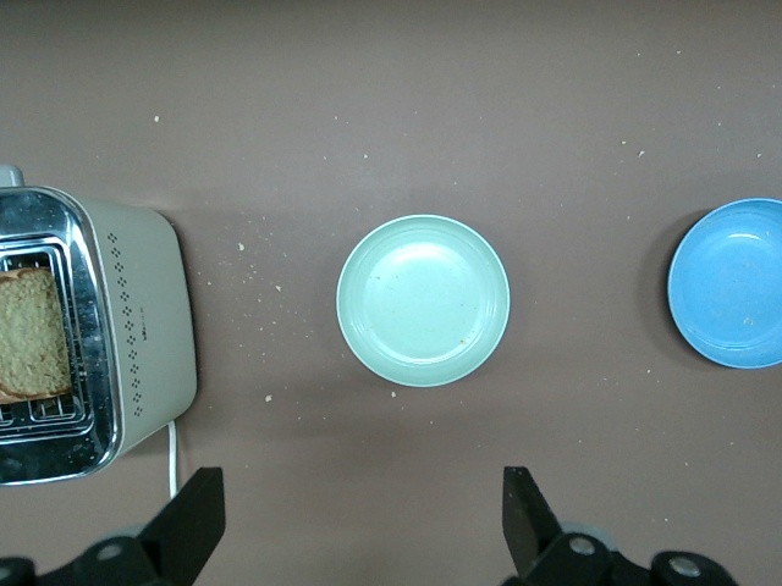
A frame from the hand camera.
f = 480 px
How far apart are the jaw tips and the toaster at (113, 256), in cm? 35.4 cm
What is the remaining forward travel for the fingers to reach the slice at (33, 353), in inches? 8.4 in
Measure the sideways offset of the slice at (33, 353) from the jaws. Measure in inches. Left by 11.0 in
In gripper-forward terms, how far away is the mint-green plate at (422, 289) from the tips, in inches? 15.7 in
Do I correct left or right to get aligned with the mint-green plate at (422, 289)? Right
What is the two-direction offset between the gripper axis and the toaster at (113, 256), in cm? Left by 23.6 cm and up by 7.6 cm
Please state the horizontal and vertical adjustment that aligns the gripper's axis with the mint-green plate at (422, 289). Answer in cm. Right by 4.2 cm and up by 3.7 cm
